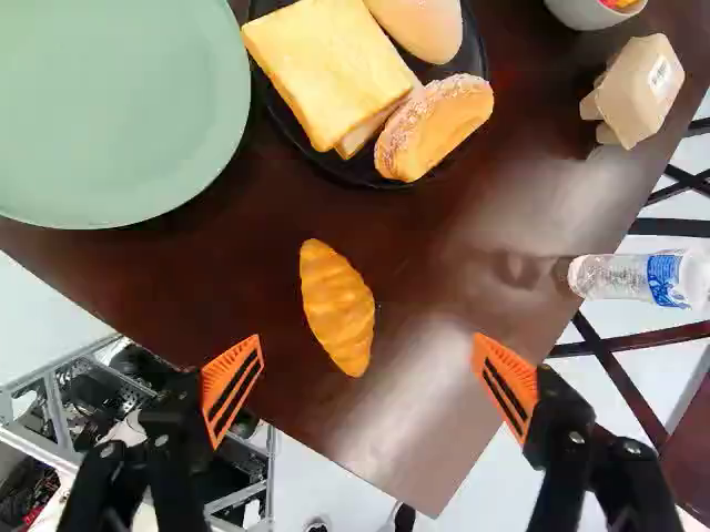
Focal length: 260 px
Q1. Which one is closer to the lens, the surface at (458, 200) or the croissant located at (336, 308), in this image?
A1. croissant located at (336, 308)

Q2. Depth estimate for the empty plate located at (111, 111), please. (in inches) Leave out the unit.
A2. 8.3

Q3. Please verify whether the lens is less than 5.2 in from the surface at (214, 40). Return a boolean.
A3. false

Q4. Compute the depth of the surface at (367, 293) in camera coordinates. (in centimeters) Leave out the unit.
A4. 25.9

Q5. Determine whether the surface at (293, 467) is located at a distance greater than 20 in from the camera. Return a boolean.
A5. true

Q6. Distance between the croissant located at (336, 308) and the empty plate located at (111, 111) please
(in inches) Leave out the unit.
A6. 9.8

